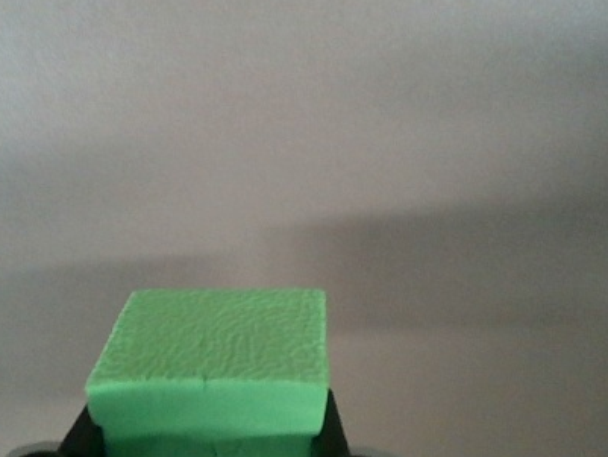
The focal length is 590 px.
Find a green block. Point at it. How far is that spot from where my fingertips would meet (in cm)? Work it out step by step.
Where the fingertips would meet: at (213, 435), depth ≈ 16.4 cm
Green block: at (209, 380), depth ≈ 12.9 cm
Ahead = object depth − fingertip depth = 12.9 − 16.4 = -3.5 cm
Right of the fingertips ≈ 0.1 cm
Down from the fingertips ≈ -2.5 cm
Total distance = √(ahead² + right² + down²) = √((-3.5)² + 0.1² + (-2.5)²) = 4.3 cm
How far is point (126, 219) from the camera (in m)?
0.285
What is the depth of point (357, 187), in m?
0.275
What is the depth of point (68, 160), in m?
0.279
